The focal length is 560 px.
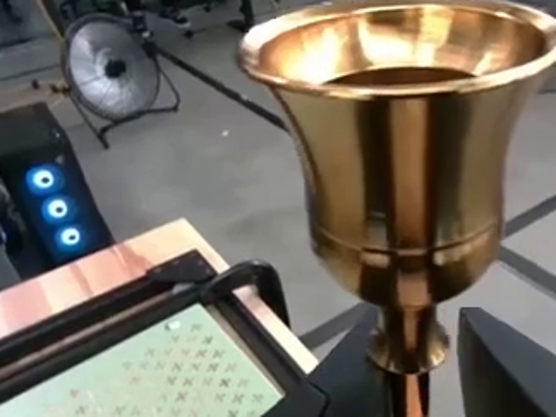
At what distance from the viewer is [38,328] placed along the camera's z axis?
0.606m

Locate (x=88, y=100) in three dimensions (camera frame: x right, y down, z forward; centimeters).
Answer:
(-95.1, -55.0, 314.3)

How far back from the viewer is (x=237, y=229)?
2.297 meters

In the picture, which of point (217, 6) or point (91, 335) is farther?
point (217, 6)

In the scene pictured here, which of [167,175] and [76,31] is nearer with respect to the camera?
[167,175]

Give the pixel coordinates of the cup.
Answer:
(404, 117)

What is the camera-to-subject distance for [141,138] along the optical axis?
322.7cm

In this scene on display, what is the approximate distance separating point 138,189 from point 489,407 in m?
2.727

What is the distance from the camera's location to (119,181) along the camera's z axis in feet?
9.329

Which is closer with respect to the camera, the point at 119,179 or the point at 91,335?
the point at 91,335

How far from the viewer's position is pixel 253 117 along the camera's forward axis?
3234mm

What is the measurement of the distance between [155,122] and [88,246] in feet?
4.420

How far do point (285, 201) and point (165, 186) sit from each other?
0.620m

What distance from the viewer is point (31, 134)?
2.075m

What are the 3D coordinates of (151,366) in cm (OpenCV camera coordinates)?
(-11.1, 14.3, 52.6)

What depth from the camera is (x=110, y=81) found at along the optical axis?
10.463 feet

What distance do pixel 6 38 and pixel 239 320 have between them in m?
4.485

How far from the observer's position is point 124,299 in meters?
0.624
